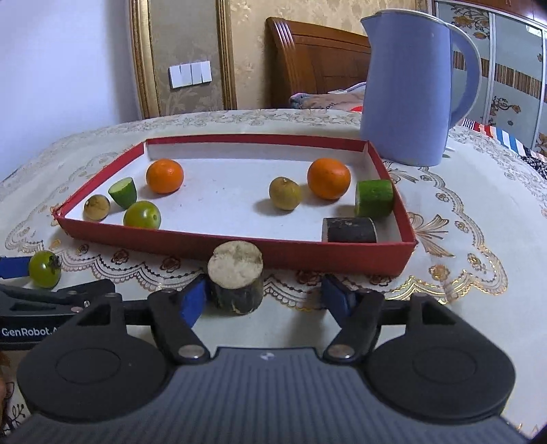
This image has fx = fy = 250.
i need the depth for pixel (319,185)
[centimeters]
The camera is 23.5 centimeters from pixel (319,185).
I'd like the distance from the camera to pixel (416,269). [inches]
Approximately 6.7 inches.
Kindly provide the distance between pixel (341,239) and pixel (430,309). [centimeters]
It's about 8.8 centimeters.
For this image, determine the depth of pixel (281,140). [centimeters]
Close to 31.4 centimeters.
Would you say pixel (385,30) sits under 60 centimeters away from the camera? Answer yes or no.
Yes
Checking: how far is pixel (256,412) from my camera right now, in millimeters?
Maybe 38 millimeters.
